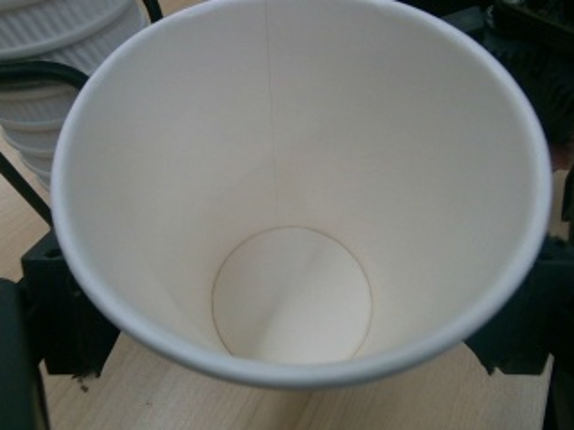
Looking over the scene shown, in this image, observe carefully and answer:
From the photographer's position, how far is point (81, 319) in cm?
7.2

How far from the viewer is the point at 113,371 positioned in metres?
0.19

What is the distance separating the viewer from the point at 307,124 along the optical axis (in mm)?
102

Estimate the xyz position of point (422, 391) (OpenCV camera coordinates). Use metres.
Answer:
(0.062, 0.081, 0.183)

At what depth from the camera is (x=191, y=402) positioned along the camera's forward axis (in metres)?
0.18

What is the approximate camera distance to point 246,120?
100mm

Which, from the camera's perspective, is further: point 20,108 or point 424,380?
point 424,380

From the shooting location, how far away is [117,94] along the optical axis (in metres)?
0.08

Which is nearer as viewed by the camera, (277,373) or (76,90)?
(277,373)

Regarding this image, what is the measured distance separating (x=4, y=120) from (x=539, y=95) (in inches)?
7.76

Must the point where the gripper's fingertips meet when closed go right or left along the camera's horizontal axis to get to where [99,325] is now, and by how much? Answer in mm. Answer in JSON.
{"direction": "left", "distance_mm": 35}

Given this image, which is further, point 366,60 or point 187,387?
point 187,387

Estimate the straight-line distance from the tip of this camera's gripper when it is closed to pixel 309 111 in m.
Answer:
0.03

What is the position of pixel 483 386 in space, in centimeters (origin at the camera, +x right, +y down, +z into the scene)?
(9.0, 7.9, 18.5)

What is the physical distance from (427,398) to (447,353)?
0.03 metres

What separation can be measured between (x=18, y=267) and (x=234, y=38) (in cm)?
21.8

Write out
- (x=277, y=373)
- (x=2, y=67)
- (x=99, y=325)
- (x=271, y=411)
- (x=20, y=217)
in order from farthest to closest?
1. (x=20, y=217)
2. (x=271, y=411)
3. (x=2, y=67)
4. (x=99, y=325)
5. (x=277, y=373)

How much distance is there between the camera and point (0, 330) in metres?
0.06

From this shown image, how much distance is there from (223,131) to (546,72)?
10.5 cm

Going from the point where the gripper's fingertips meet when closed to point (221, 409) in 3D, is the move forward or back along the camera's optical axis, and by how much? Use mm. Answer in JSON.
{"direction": "forward", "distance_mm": 70}

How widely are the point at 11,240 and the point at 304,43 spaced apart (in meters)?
0.24

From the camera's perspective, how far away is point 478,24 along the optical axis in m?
0.13

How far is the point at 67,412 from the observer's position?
0.18 meters

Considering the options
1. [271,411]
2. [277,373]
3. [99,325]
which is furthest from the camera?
[271,411]

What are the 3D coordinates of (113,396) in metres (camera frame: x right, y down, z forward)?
(-0.083, 0.088, 0.180)

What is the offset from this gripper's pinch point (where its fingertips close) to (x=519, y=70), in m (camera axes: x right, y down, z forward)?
(0.081, -0.044, 0.027)
